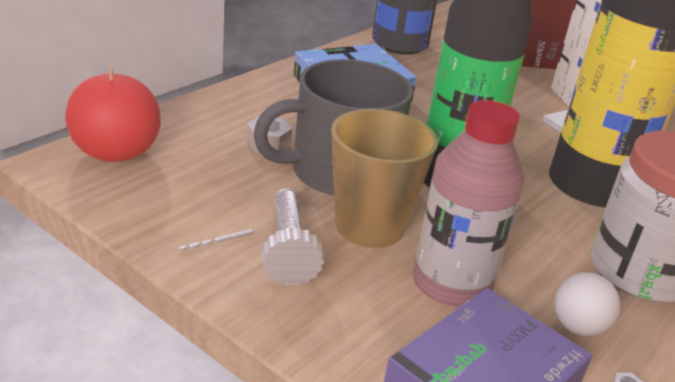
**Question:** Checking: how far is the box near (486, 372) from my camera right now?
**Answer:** 16.2 inches

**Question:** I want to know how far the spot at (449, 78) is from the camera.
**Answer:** 22.1 inches

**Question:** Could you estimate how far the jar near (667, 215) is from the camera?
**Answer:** 18.8 inches

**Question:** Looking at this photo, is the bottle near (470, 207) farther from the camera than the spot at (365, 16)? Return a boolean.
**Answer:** False

